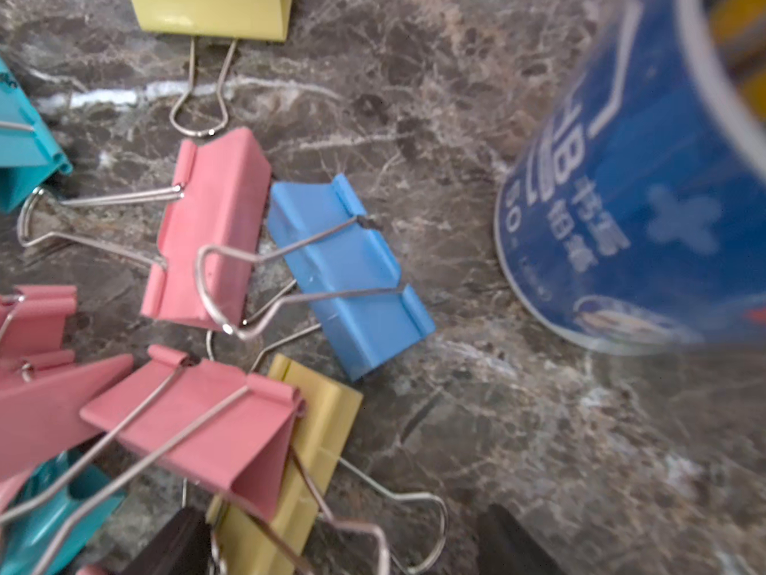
left or right to line up w/ the yellow clip at (291, 477)?
a: right
b: left
b
In the wrist-mounted camera's frame, is an up or a down shift needed to point at the yellow clip at (291, 477)?
a: down
b: up
b
